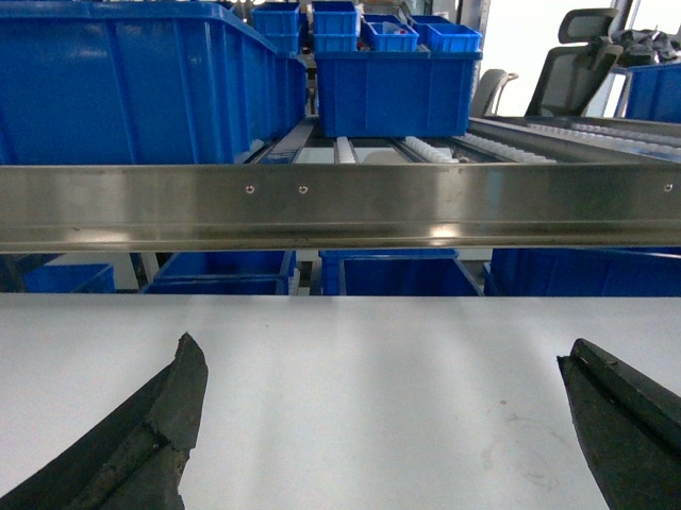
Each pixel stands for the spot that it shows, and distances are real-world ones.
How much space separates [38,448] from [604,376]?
45.0 centimetres

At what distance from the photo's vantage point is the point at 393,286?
1.298 meters

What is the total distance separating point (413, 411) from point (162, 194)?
0.343 metres

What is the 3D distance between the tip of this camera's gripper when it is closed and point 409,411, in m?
0.335

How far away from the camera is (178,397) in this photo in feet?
0.289

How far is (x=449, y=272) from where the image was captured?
1260mm

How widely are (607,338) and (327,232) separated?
1.163 feet

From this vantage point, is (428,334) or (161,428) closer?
(161,428)

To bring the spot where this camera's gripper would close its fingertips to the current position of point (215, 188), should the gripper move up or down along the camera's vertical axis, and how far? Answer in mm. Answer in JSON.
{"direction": "up", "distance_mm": 103}

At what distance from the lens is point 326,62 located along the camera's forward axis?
88.8 cm

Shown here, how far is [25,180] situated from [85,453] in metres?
0.488

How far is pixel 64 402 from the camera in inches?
16.29

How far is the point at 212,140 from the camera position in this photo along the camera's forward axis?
46.0 centimetres

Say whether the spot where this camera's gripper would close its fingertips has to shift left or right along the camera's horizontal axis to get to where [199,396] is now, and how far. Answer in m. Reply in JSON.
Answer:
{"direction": "left", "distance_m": 0.043}

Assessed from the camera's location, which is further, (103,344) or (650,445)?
(103,344)

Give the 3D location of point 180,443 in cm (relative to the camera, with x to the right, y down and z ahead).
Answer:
(-3.6, 3.8, 9.1)

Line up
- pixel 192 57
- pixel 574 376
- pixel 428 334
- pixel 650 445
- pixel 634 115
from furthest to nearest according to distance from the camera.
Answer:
1. pixel 634 115
2. pixel 428 334
3. pixel 192 57
4. pixel 574 376
5. pixel 650 445

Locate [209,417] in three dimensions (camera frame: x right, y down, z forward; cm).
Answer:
(-13.2, 14.4, 39.8)

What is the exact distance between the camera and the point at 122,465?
76 millimetres

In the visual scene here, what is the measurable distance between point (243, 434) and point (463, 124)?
2.676ft

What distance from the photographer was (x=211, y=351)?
476 mm

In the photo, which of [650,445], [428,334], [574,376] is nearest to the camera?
[650,445]

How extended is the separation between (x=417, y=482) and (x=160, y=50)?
0.460 meters

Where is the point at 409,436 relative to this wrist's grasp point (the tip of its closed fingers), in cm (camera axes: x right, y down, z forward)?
(4.3, 13.3, 28.5)

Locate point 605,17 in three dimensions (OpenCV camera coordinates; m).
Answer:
(1.181, -1.142, 1.991)

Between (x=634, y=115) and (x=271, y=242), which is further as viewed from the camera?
(x=634, y=115)

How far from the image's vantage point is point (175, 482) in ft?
0.296
